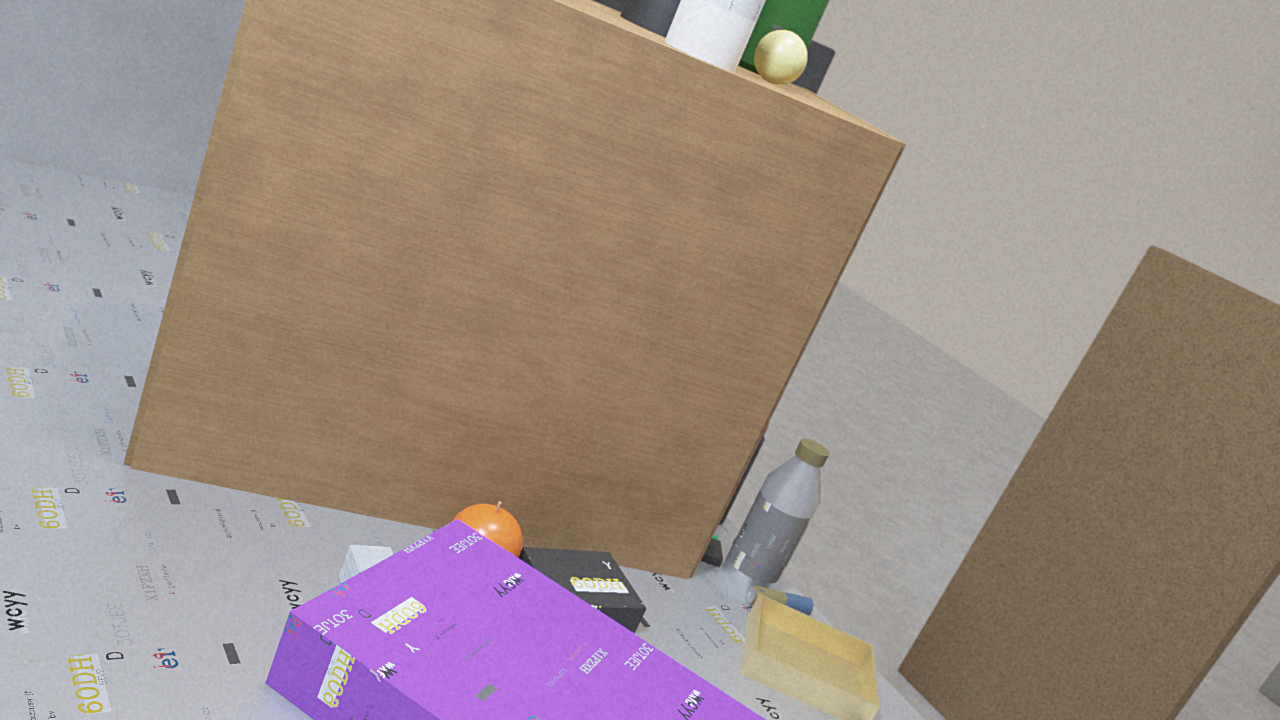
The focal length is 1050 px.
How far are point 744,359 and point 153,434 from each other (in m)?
0.48

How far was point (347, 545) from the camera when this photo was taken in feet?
2.74

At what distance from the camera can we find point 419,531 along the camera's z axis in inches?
35.09

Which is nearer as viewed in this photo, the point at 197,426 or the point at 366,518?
the point at 197,426

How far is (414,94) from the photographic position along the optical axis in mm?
743

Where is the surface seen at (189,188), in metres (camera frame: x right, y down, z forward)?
(-0.590, -0.225, 1.380)

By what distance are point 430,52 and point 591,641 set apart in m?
0.43

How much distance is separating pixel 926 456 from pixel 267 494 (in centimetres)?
355.5

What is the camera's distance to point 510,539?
844mm

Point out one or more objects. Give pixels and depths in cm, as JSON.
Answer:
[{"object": "tray", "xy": [812, 656], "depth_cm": 95.4}, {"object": "battery", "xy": [781, 598], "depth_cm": 100.0}]

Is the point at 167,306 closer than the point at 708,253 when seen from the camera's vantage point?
Yes

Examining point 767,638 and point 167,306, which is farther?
point 767,638

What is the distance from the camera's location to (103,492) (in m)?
0.78

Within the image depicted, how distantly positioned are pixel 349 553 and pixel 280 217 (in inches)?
9.87

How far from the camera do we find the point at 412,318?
2.675 feet

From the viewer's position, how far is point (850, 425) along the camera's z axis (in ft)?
13.37

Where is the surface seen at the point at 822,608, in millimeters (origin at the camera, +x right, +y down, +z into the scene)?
(461, 627, 2661)

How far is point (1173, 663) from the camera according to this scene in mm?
2046
